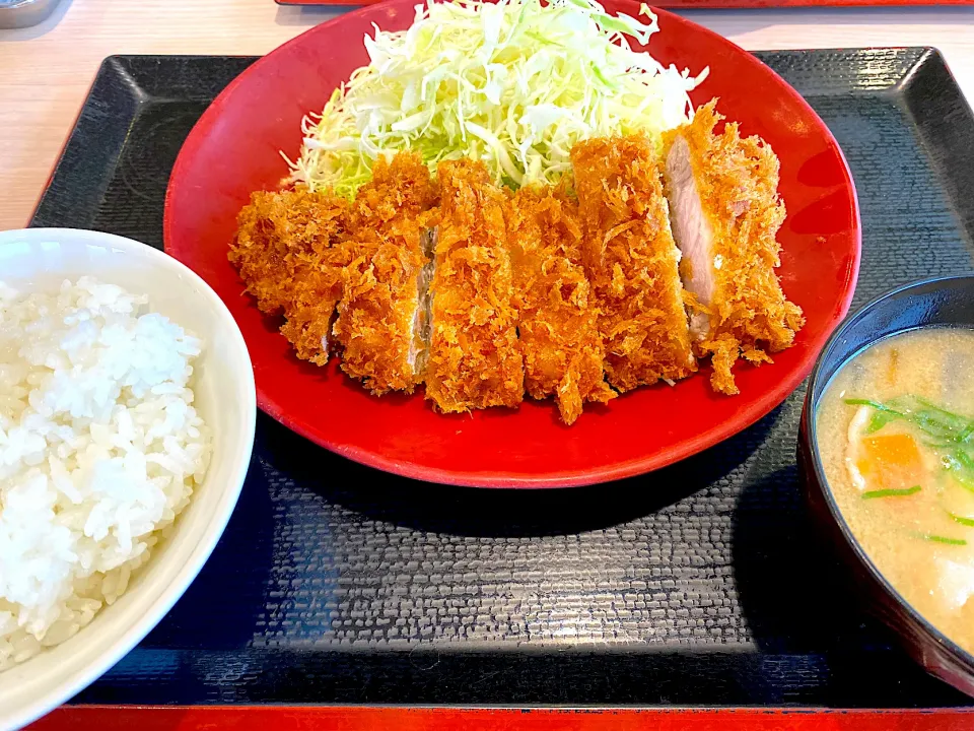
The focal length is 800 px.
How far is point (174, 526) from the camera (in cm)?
20.5
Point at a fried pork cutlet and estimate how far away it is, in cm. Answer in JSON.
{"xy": [728, 243], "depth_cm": 26.0}
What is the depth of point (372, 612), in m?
0.227
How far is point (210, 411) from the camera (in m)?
0.220
